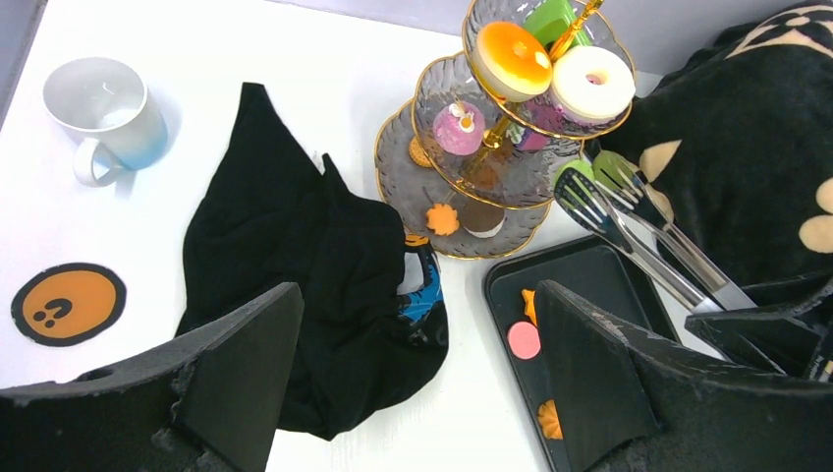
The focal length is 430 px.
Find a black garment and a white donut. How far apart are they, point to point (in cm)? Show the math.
Black garment: at (282, 228), depth ≈ 45.0 cm
White donut: at (594, 88), depth ≈ 33.6 cm
Difference in the image plane ≈ 30.6 cm
Depth difference = 45.0 - 33.6 = 11.4 cm
Straight-line distance = sqrt(difference in the image plane^2 + depth difference^2) = sqrt(30.6^2 + 11.4^2) = 32.7 cm
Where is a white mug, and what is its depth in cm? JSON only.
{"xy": [102, 107], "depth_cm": 44.5}
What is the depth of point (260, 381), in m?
0.109
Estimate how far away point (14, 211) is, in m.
0.427
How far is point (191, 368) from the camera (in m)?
0.078
